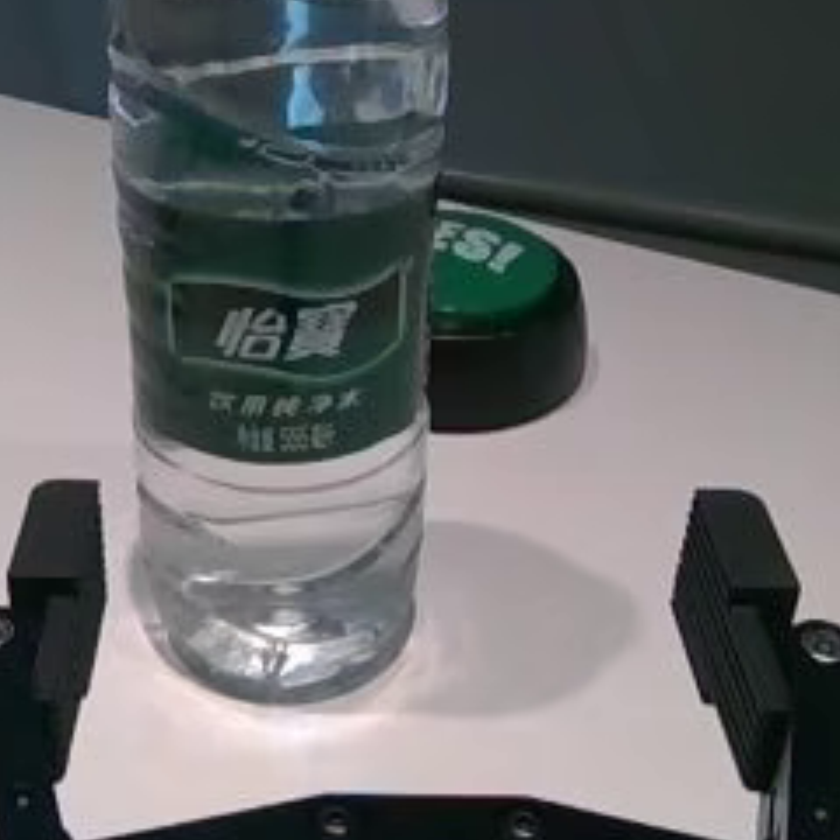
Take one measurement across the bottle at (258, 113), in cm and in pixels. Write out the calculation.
True size ≈ 5.9 cm
Opposite edges: (113, 113), (442, 113)
Size in the image = 442 - 113 = 329 px
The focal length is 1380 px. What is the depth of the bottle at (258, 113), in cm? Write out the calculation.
Depth = focal length × true size / size in the image = 1380 × 5.9 / 329 = 24.7 cm
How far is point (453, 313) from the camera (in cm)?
39.0
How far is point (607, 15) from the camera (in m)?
0.958
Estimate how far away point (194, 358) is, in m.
0.265
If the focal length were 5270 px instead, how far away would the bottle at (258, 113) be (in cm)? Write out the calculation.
Depth = focal length × true size / size in the image = 5270 × 5.9 / 329 = 94.5 cm
